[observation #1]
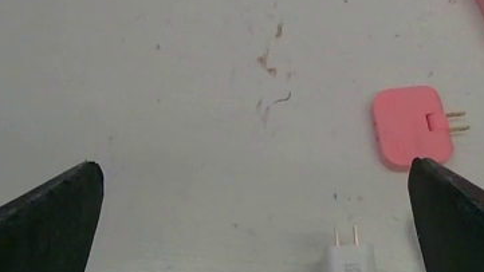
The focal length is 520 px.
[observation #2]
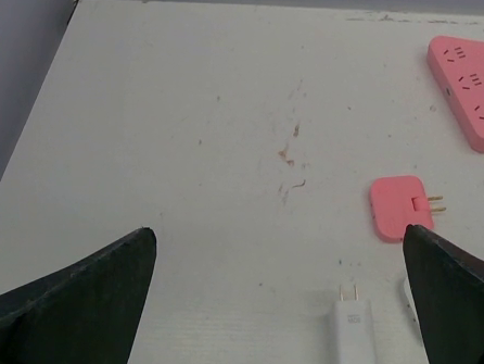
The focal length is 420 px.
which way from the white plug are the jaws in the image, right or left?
left
